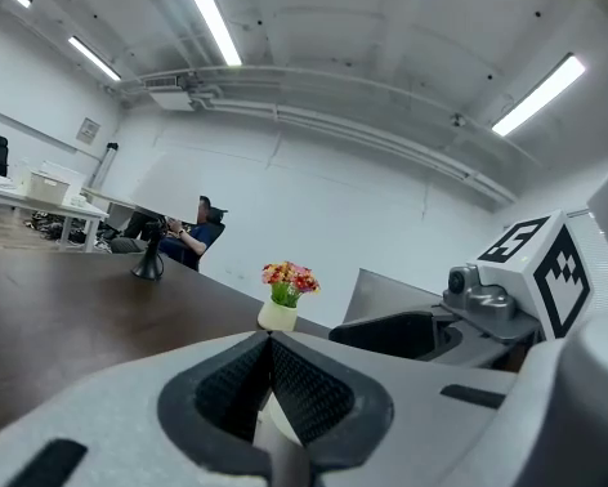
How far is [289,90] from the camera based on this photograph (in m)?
2.694

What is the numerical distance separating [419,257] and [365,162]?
5.213 feet

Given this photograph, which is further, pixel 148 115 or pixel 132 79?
pixel 148 115

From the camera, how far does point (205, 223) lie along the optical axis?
5.362 ft

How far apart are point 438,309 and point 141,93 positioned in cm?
558.8

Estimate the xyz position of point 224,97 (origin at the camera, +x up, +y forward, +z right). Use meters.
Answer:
(2.583, 2.694, -1.284)

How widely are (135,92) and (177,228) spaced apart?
397.0cm

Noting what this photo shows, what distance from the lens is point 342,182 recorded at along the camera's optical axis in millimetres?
2828

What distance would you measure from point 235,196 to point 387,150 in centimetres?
231.0

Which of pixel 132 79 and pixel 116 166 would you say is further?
pixel 116 166

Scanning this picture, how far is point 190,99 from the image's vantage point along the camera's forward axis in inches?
96.65

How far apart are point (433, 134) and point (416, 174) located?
696 millimetres

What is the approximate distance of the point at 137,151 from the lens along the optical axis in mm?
2917

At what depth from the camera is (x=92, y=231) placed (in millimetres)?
844

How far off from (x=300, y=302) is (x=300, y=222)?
1.145m

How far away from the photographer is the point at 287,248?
2.769 metres

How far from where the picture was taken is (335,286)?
2.728 metres

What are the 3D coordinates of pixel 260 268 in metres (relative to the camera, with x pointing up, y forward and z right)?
(-0.369, 2.749, -0.618)

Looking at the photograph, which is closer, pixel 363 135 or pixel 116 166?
pixel 363 135

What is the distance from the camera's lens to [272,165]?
2.858 m

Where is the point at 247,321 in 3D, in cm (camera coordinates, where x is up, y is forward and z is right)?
(-21.3, 48.8, -14.5)
